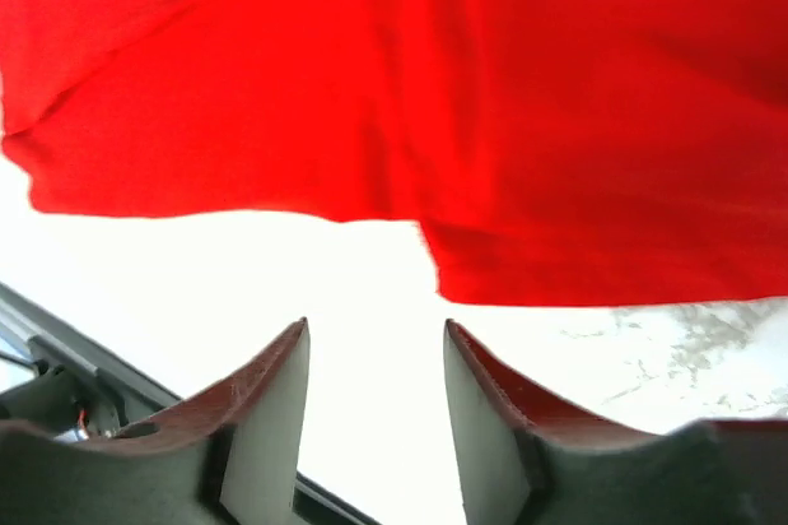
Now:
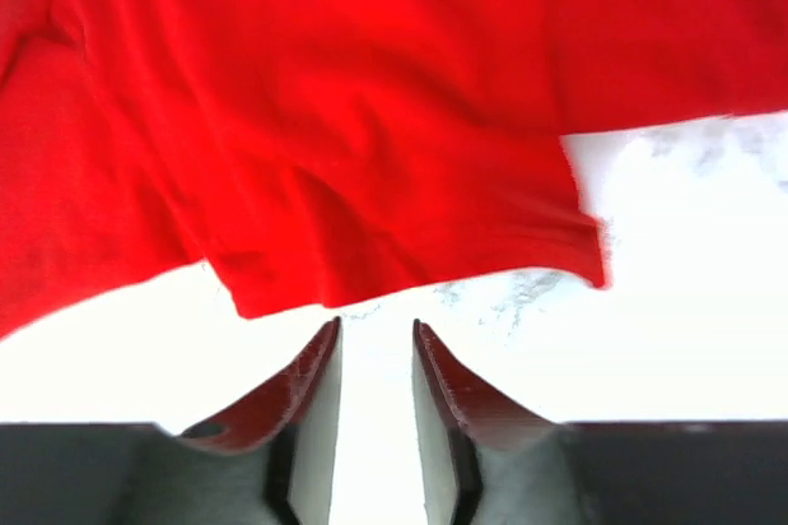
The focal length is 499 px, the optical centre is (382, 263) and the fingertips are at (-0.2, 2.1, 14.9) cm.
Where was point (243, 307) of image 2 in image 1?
[451, 288]
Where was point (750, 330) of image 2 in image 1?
out of view
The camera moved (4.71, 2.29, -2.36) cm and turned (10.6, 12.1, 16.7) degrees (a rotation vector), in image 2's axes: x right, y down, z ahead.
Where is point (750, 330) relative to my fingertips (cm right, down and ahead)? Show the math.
Match in image 1: out of view, so can't triangulate
Estimated depth ≈ 15.0 cm
Right of the camera = (x - centre x) * depth / focal length = (750 - 382) * 15.0 / 499 = 11.1 cm
Down from the camera = (y - centre y) * depth / focal length = (330 - 263) * 15.0 / 499 = 2.0 cm
From the fingertips = (right, down, depth) - fingertips = (11.1, 2.0, 15.0) - (-0.2, 2.1, 14.9) = (11.3, -0.1, 0.1) cm
Is that point where the fingertips would close? no
